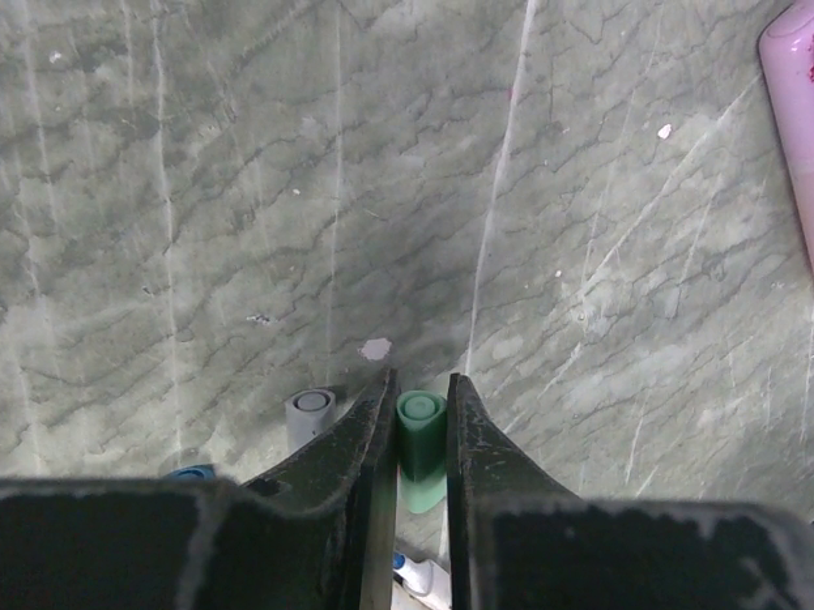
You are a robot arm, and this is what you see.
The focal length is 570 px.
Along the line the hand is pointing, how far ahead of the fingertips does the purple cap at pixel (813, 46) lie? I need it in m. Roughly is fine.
0.06 m
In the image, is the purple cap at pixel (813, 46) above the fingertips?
Yes
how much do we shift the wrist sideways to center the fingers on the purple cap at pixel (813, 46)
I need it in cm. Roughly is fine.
Right: 10 cm
